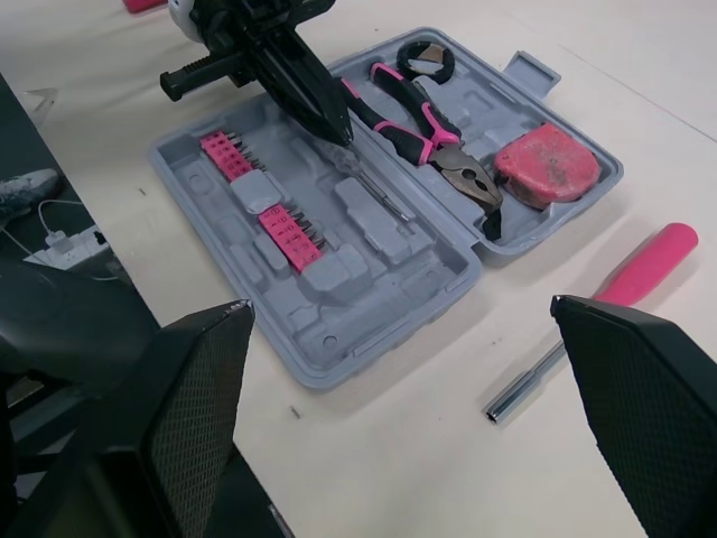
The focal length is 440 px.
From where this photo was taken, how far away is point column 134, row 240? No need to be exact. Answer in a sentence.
That's 11 in.
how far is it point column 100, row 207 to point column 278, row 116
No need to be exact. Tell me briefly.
About 5 in apart.
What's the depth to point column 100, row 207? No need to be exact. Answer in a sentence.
Its depth is about 11 in.
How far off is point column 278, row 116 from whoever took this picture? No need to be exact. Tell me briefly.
12 in from the camera.
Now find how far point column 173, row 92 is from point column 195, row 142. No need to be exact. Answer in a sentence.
My estimate is 2 in.
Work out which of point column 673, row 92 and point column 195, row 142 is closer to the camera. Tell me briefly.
Looks like point column 195, row 142.
